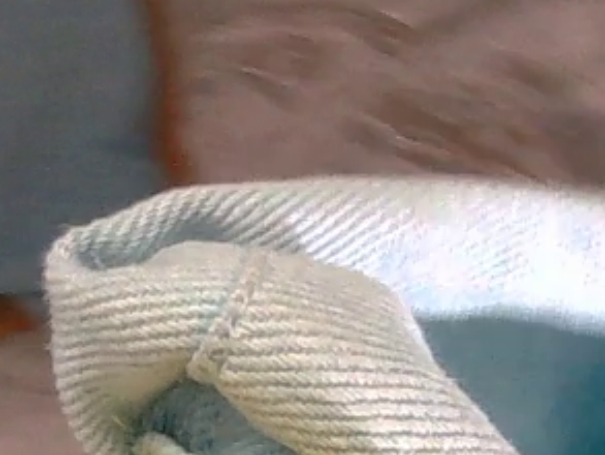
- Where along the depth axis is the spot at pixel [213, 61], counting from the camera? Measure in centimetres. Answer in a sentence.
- The z-distance from the camera to the spot at pixel [213, 61] is 45.8 centimetres.
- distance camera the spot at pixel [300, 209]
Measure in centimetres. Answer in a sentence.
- The camera sees the spot at pixel [300, 209] at a depth of 9.6 centimetres.
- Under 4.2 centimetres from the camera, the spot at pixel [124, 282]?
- no
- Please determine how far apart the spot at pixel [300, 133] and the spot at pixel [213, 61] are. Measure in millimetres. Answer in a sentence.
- The direct distance between the spot at pixel [300, 133] and the spot at pixel [213, 61] works out to 71 millimetres.
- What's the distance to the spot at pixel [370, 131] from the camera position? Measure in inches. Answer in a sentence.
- From the viewpoint of this photo, the spot at pixel [370, 131] is 16.8 inches away.
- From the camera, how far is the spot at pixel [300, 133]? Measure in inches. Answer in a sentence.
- Along the camera's viewing axis, the spot at pixel [300, 133] is 17.0 inches out.
